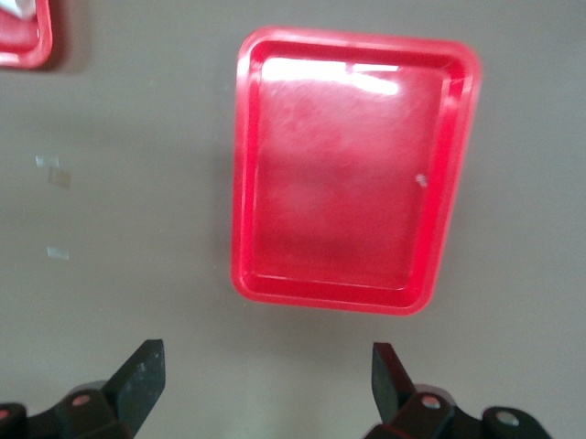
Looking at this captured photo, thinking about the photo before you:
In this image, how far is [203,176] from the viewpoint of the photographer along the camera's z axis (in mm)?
459

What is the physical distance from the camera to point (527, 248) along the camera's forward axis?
462 millimetres

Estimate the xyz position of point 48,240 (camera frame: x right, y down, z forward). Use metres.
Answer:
(-0.351, 0.029, 0.500)

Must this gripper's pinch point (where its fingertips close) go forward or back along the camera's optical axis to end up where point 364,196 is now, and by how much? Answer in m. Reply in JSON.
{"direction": "forward", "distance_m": 0.289}

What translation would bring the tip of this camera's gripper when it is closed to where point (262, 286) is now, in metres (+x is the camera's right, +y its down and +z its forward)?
(-0.034, 0.029, 0.316)

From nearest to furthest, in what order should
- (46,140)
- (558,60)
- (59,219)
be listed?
(558,60)
(46,140)
(59,219)

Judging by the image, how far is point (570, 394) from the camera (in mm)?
524

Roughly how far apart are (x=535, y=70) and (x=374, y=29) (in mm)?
190

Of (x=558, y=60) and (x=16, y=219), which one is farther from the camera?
(x=16, y=219)

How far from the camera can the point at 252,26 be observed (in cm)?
40.5

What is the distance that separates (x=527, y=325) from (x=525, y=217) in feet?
0.53

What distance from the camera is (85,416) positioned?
3.87 inches

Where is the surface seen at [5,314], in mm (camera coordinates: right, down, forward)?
(-443, 143, 538)

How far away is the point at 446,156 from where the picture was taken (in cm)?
41.6

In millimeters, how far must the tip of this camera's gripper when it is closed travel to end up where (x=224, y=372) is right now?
434

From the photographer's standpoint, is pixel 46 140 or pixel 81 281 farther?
pixel 81 281

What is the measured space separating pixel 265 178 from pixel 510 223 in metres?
0.32

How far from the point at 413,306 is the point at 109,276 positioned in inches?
16.85

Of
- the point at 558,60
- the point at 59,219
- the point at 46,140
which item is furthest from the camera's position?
the point at 59,219

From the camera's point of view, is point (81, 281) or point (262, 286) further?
point (81, 281)

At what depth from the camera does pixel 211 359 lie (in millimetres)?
542

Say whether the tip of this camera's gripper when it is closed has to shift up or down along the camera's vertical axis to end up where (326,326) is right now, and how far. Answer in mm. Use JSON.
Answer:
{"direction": "down", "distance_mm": 93}

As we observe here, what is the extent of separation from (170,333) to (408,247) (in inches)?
14.55

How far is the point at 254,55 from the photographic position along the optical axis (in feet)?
1.29

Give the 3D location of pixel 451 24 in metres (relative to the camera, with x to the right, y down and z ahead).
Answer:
(0.175, -0.220, 0.392)

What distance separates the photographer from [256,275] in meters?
0.49

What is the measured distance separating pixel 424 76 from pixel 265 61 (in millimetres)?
185
